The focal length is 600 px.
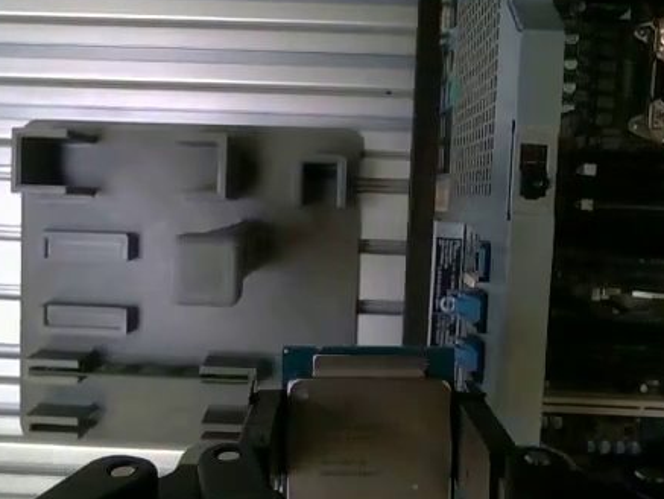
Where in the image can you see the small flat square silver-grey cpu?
(366,458)

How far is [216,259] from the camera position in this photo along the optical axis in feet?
0.807

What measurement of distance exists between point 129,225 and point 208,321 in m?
0.080

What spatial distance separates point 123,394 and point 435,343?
0.204m

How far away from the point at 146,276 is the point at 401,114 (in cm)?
19.4

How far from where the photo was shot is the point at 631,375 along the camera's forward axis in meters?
0.372

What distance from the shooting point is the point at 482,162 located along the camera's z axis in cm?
25.8

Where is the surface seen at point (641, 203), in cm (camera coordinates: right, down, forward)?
(18.7, -2.8, 36.2)

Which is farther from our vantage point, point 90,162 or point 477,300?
point 90,162

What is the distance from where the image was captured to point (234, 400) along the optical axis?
0.390 meters

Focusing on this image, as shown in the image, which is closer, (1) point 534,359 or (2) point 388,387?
(2) point 388,387

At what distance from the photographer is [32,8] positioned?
0.378 meters

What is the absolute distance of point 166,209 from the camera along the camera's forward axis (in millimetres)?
382

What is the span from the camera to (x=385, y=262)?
15.41 inches

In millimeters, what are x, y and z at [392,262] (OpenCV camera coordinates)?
(39, 8, 391)

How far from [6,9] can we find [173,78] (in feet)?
0.388

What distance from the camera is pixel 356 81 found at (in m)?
0.381
